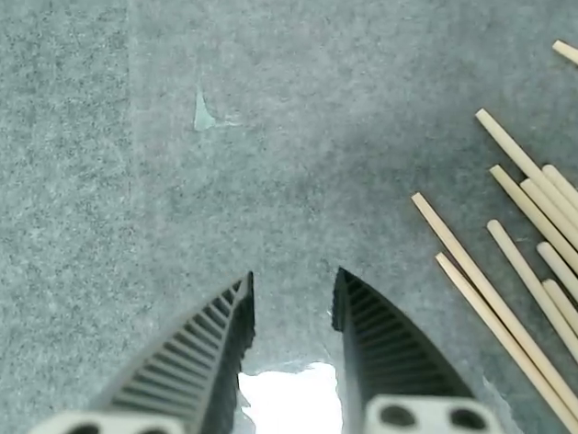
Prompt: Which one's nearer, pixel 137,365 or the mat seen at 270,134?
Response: It's pixel 137,365.

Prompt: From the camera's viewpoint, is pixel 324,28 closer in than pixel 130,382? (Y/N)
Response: N

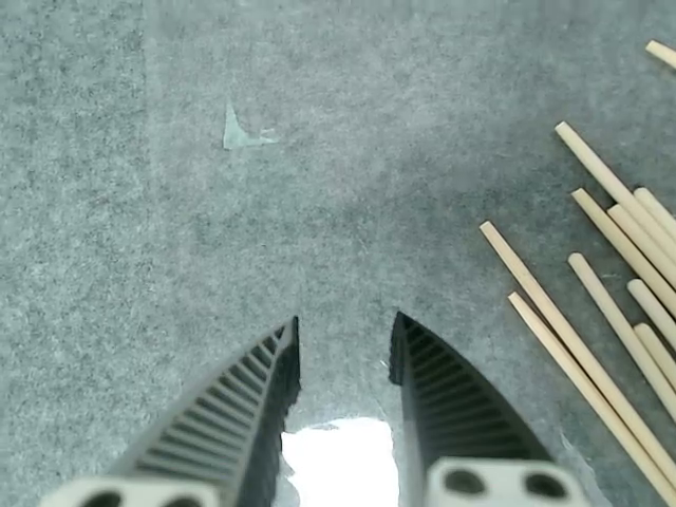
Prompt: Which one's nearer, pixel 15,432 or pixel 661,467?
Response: It's pixel 661,467.

